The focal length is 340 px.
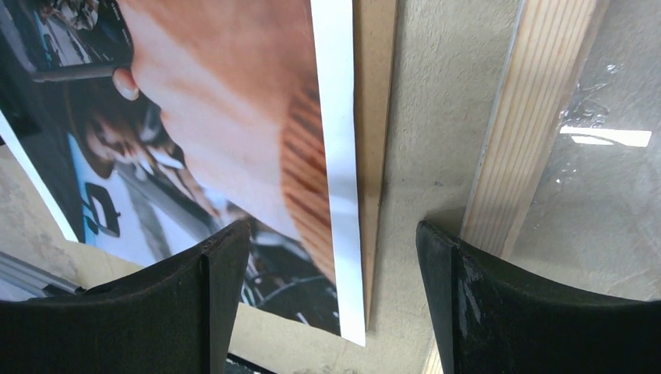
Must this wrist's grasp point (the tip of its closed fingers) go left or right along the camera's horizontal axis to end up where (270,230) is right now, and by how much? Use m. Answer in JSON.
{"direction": "left", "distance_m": 0.036}

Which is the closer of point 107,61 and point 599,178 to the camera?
point 599,178

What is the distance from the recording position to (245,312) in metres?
0.266

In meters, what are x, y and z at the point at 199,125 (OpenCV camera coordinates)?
(-0.069, -0.034, 0.170)

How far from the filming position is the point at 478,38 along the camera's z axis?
0.105m

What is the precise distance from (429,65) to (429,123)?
0.82 inches

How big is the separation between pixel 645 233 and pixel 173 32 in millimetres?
199

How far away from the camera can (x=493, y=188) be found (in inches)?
5.08

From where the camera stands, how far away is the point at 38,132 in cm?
24.2

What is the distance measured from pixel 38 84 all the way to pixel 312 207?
0.197m

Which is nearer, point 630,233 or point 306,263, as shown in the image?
point 630,233

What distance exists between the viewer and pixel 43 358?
0.162 feet

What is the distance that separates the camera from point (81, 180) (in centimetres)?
25.3

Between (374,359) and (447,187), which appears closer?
(447,187)

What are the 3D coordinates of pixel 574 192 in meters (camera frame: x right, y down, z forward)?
(0.084, 0.000, 0.118)

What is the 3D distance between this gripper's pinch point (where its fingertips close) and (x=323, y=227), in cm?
2.1

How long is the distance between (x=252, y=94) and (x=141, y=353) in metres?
0.109

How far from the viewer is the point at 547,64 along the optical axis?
101 mm

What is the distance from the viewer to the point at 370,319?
0.668ft

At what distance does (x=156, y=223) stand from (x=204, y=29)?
154 mm

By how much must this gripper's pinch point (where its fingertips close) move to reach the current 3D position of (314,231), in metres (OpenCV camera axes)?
(-0.010, 0.005, 0.025)

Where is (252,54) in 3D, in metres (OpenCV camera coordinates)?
(-0.034, -0.056, 0.136)

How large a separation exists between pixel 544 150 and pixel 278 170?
0.110m

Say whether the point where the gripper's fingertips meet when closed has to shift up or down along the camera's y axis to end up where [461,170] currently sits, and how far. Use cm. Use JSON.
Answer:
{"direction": "up", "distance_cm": 2.4}

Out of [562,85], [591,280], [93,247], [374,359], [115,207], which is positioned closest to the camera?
[562,85]

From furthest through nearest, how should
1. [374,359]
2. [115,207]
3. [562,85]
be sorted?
[115,207] > [374,359] > [562,85]

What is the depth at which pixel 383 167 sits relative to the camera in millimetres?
143
